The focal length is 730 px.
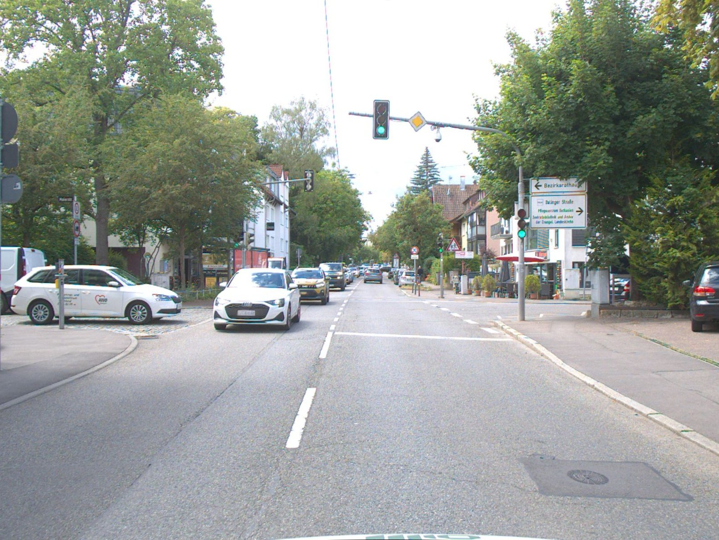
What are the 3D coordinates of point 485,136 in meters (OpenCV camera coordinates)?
(4.01, -4.04, 22.92)

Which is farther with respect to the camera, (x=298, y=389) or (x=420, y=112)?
(x=420, y=112)

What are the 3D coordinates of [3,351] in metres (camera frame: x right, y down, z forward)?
(-6.32, 1.38, 13.14)

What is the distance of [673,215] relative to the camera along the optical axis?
20.1 metres

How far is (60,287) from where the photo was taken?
17.2 m

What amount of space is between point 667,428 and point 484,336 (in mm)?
9916

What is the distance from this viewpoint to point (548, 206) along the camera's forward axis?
20611mm

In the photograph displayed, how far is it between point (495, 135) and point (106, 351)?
13379 mm

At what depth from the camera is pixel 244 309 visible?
17277 millimetres

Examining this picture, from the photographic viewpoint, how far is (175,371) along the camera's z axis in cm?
1108

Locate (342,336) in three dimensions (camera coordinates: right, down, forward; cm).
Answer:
(-37, 140, 1601)

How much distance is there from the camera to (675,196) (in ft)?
64.4

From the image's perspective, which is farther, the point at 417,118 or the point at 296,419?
the point at 417,118

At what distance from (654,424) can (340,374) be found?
4524mm

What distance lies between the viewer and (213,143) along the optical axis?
29.3 meters

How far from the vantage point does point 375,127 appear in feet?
67.5

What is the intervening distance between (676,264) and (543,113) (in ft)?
17.2

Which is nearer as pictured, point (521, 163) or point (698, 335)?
point (698, 335)

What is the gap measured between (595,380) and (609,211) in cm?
1271

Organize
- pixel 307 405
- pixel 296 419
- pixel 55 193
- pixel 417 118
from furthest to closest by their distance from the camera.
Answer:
pixel 55 193, pixel 417 118, pixel 307 405, pixel 296 419

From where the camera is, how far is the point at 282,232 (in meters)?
74.9

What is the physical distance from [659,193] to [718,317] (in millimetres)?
4580

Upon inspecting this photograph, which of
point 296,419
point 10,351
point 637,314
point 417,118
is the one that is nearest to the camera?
point 296,419
